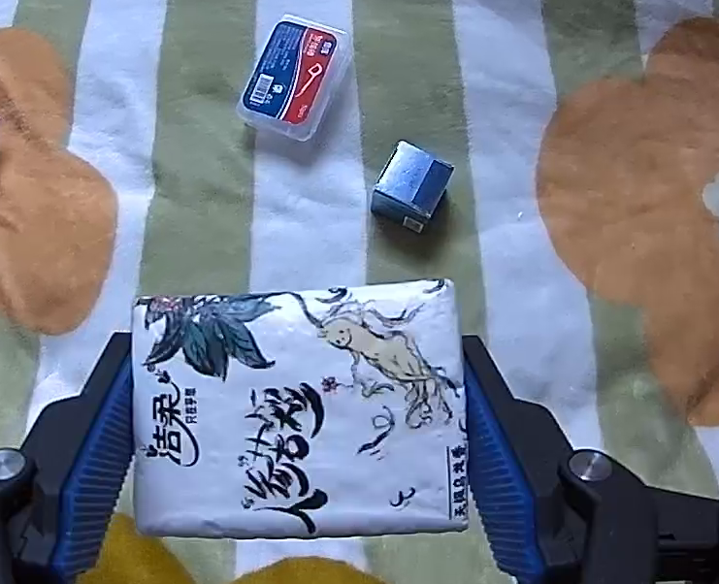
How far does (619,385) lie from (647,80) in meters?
0.213

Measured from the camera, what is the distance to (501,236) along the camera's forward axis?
366mm

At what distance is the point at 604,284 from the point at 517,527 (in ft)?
0.982

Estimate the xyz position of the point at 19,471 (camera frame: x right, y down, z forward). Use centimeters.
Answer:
(-4.9, 2.9, 7.5)

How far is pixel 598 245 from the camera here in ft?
1.174

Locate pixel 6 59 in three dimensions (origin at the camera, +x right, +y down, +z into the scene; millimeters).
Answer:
(-276, -175, 378)

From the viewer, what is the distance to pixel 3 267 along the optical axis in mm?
346

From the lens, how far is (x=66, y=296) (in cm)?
34.8

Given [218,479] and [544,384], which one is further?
[544,384]

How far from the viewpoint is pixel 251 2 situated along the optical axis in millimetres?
387

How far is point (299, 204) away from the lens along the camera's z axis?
36.8cm

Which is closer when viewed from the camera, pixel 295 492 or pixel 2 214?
pixel 295 492

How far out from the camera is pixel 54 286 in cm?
34.8

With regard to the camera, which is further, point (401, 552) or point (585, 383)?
point (585, 383)

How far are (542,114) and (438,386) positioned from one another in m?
0.322

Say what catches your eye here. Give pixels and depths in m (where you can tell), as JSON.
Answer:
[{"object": "small blue cube box", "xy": [412, 186], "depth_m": 0.344}, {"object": "clear floss-pick case", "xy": [295, 84]}, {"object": "white tissue pack", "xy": [296, 407], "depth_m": 0.104}]

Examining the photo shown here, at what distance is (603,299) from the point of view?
34.8cm

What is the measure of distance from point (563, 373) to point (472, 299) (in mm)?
73
